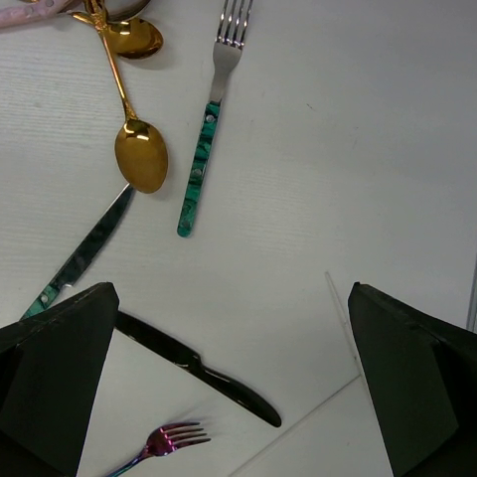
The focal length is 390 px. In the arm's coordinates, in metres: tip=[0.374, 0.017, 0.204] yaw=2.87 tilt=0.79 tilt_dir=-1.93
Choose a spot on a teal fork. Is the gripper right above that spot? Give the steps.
Teal fork: pixel (205, 149)
Where the gripper would land: (213, 244)
Error right in the image ≈ -0.006 m
Error up in the image ≈ 0.082 m
Image right, in the arm's axes = (cos(yaw), sin(yaw)) = (cos(2.87), sin(2.87)) = (-0.963, 0.268)
Image up, in the arm's axes = (-sin(yaw), cos(yaw)) = (-0.268, -0.963)
Move = error right · image right + error up · image up = -0.006 · (-0.963, 0.268) + 0.082 · (-0.268, -0.963) = (-0.016, -0.081) m
Target = tip + move = (0.374, 0.017) + (-0.016, -0.081) = (0.358, -0.064) m
Length of the move = √((-0.016)² + (-0.081)²) = 0.083 m
Lined up (within 0.02 m)? 0.083 ≥ 0.02, so no
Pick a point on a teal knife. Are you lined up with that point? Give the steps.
Teal knife: pixel (79, 260)
Where the gripper would land: (213, 244)
Error right in the image ≈ -0.117 m
Error up in the image ≈ -0.013 m
Image right, in the arm's axes = (cos(yaw), sin(yaw)) = (cos(2.87), sin(2.87)) = (-0.963, 0.268)
Image up, in the arm's axes = (-sin(yaw), cos(yaw)) = (-0.268, -0.963)
Move = error right · image right + error up · image up = -0.117 · (-0.963, 0.268) + (-0.013) · (-0.268, -0.963) = (0.116, -0.019) m
Target = tip + move = (0.374, 0.017) + (0.116, -0.019) = (0.490, -0.002) m
Length of the move = √(0.116² + (-0.019)²) = 0.118 m
Lined up (within 0.02 m)? 0.118 ≥ 0.02, so no
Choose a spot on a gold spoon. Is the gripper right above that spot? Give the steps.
Gold spoon: pixel (141, 160)
Where the gripper would land: (213, 244)
Error right in the image ≈ -0.058 m
Error up in the image ≈ 0.071 m
Image right, in the arm's axes = (cos(yaw), sin(yaw)) = (cos(2.87), sin(2.87)) = (-0.963, 0.268)
Image up, in the arm's axes = (-sin(yaw), cos(yaw)) = (-0.268, -0.963)
Move = error right · image right + error up · image up = -0.058 · (-0.963, 0.268) + 0.071 · (-0.268, -0.963) = (0.037, -0.084) m
Target = tip + move = (0.374, 0.017) + (0.037, -0.084) = (0.411, -0.067) m
Length of the move = √(0.037² + (-0.084)²) = 0.092 m
Lined up (within 0.02 m)? 0.092 ≥ 0.02, so no
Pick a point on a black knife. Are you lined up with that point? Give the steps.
Black knife: pixel (199, 371)
Where the gripper would land: (213, 244)
Error right in the image ≈ -0.015 m
Error up in the image ≈ -0.115 m
Image right, in the arm's axes = (cos(yaw), sin(yaw)) = (cos(2.87), sin(2.87)) = (-0.963, 0.268)
Image up, in the arm's axes = (-sin(yaw), cos(yaw)) = (-0.268, -0.963)
Move = error right · image right + error up · image up = -0.015 · (-0.963, 0.268) + (-0.115) · (-0.268, -0.963) = (0.045, 0.107) m
Target = tip + move = (0.374, 0.017) + (0.045, 0.107) = (0.419, 0.124) m
Length of the move = √(0.045² + 0.107²) = 0.116 m
Lined up (within 0.02 m)? 0.116 ≥ 0.02, so no
